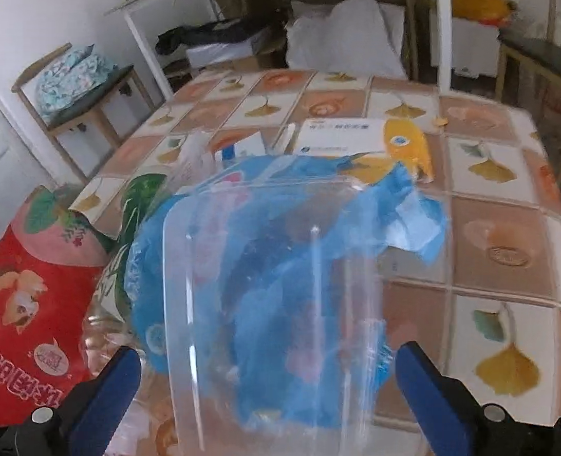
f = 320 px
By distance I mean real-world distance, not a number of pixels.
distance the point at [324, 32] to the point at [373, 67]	26.6 centimeters.
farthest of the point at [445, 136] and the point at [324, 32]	The point at [324, 32].
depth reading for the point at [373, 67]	125.2 centimeters.
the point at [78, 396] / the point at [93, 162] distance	175.0 centimeters.
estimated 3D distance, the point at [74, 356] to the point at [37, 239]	10.7 centimeters.
